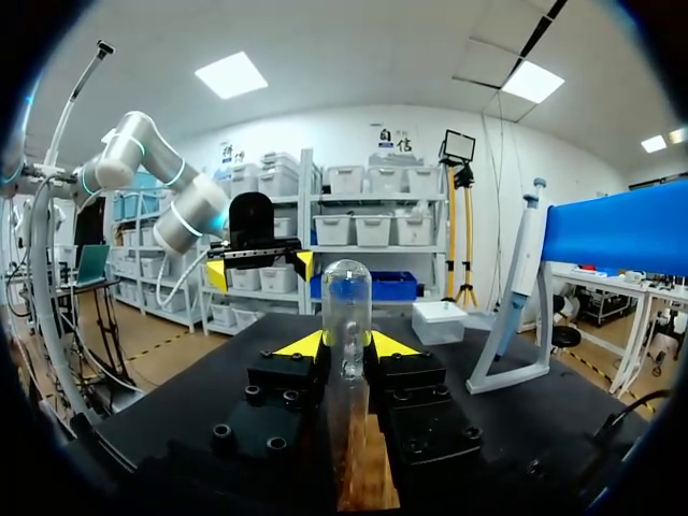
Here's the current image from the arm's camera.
### Assess if the point at (421, 99) is at a larger distance from the camera than the point at (525, 274).
1: Yes
2: No
1

### Distance of the point at (397, 122) relative to the point at (368, 258)?
1: 1.59 m
2: 0.83 m
3: 3.04 m
4: 5.83 m
1

### How far into the scene is the point at (266, 70), counting from the camera?
1: 1.57 m
2: 0.69 m
3: 1.04 m
1

